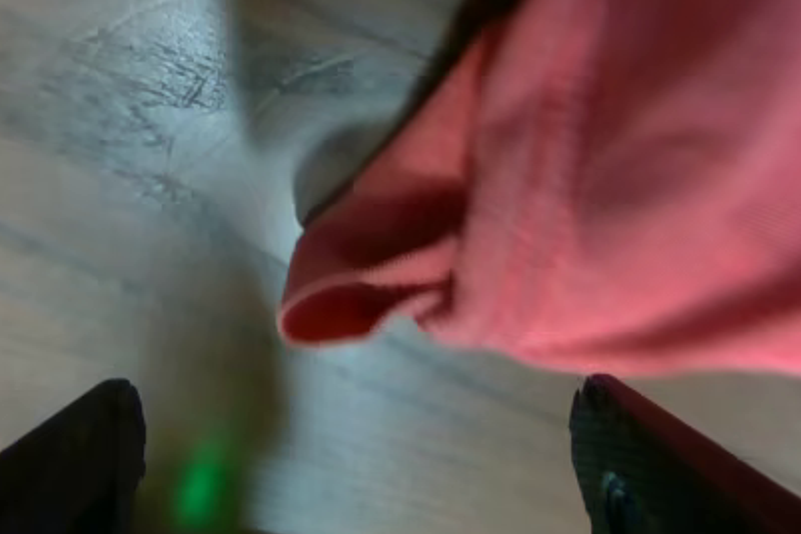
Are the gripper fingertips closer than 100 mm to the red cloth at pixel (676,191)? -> yep
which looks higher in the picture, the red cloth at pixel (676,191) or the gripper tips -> the red cloth at pixel (676,191)
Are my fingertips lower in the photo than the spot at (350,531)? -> nope
